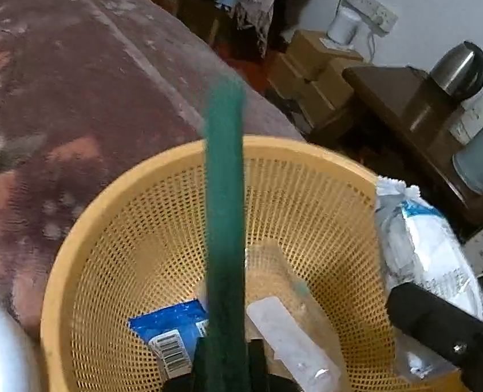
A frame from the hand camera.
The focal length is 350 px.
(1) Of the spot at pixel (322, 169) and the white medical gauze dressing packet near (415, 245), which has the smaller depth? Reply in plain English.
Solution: The closer one is the white medical gauze dressing packet near (415, 245).
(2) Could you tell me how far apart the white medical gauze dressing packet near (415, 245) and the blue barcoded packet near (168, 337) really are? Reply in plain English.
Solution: Around 187 millimeters.
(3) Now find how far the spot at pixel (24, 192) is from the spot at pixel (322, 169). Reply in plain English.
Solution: That's roughly 276 millimeters.
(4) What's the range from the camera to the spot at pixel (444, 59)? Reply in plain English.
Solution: The spot at pixel (444, 59) sits about 988 millimeters away.
